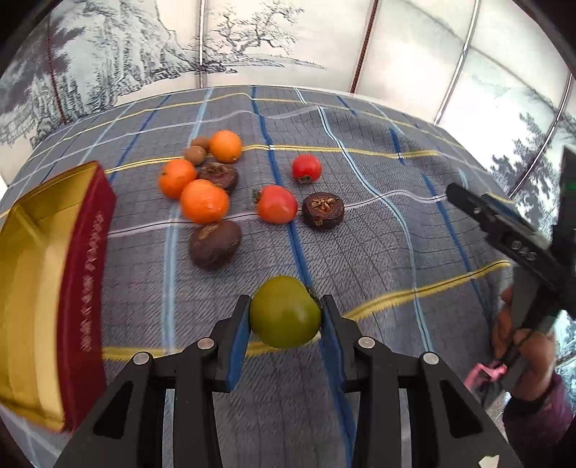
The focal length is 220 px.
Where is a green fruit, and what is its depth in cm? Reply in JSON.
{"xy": [284, 311], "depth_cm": 10.0}
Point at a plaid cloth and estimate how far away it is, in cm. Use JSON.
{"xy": [378, 252], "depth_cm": 16.6}
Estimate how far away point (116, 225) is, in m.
0.171
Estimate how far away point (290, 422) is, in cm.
10.5
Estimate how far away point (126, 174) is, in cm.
21.3
